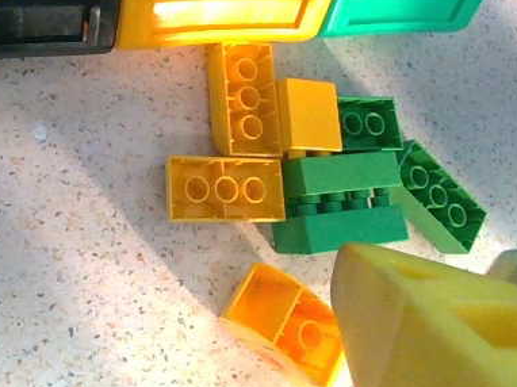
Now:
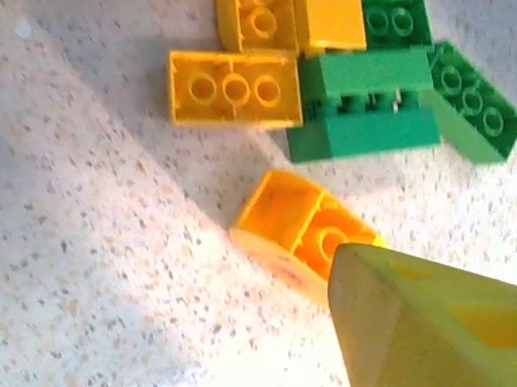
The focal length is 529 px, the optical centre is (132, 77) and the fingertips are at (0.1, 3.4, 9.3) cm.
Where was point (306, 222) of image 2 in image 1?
[287, 314]
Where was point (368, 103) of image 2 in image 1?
[344, 200]
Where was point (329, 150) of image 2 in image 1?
[309, 243]
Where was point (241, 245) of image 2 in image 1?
[229, 331]
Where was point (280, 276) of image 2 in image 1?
[265, 361]
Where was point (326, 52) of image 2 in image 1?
[307, 154]
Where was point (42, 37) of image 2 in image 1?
[56, 138]
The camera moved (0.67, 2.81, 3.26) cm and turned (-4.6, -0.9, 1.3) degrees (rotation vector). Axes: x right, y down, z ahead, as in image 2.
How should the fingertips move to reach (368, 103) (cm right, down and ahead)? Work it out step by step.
In image 1: (344, 200)
Lens distortion: small
With the camera's turn undone = (344, 200) rotated by (4.6, 0.9, -1.3) degrees = (353, 152)
Disparity in y = 152 - 103 = 49 px
Pixels from centre = 152 - 77 = 75 px
Depth = (focal length * move down - pixels from centre * move ahead) / disparity = (529 * 2.81 - 75 * 3.26) / 49 = (1486.49 - 244.5) / 49 = 1241.99 / 49 = 25.3 cm
Right of the camera = (x - centre x) * depth / focal length = (368 - 132) * 25.3 / 529 = 11.3 cm
Down from the camera = (y - centre y) * depth / focal length = (103 - 77) * 25.3 / 529 = 1.2 cm
From the fingertips = (right, down, depth) - fingertips = (11.3, 1.2, 25.3) - (0.1, 3.4, 9.3) = (11.2, -2.2, 16.0) cm
If I closed now, would that point be between the fingertips? no
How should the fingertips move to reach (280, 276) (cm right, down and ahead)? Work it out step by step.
In image 1: (265, 361)
Lens distortion: small, but the parallax is too slight for a reliable depth
Estimated depth ≈ 22.9 cm
Right of the camera = (x - centre x) * depth / focal length = (280 - 132) * 22.9 / 529 = 6.4 cm
Down from the camera = (y - centre y) * depth / focal length = (276 - 77) * 22.9 / 529 = 8.6 cm
From the fingertips = (right, down, depth) - fingertips = (6.4, 8.6, 22.9) - (0.1, 3.4, 9.3) = (6.3, 5.2, 13.6) cm
If I closed now, would that point be between the fingertips? no
